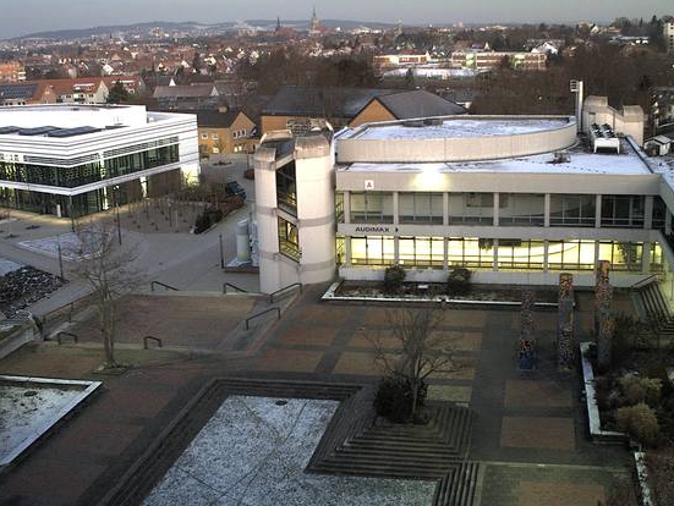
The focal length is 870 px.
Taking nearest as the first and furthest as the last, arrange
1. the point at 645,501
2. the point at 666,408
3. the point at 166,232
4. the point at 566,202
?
1. the point at 645,501
2. the point at 666,408
3. the point at 566,202
4. the point at 166,232

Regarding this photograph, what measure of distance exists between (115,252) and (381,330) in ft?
77.1

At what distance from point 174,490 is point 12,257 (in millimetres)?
34336

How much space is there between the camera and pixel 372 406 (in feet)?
85.1

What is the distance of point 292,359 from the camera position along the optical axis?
100ft

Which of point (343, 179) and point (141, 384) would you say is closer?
point (141, 384)

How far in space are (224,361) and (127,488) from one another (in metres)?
8.88

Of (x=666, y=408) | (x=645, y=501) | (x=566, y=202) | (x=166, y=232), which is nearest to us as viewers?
(x=645, y=501)

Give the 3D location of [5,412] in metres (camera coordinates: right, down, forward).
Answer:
(-10.48, 5.04, 27.35)

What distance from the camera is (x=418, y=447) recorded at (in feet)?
78.1

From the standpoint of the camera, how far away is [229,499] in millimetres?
21843

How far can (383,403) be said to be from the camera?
2513cm

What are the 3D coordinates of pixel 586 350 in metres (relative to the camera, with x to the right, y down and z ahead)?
(8.56, 3.34, 29.96)

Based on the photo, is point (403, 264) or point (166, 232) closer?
point (403, 264)

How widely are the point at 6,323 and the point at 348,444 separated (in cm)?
1767

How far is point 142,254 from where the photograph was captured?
5129 centimetres

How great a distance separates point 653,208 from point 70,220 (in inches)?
1614

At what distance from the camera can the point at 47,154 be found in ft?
205

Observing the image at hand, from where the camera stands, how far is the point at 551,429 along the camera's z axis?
81.2 ft

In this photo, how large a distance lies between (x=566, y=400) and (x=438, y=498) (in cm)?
698

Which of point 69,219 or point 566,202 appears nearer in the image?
point 566,202

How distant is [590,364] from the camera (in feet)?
94.4

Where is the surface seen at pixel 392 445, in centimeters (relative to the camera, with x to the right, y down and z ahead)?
(151, 530, 2394)
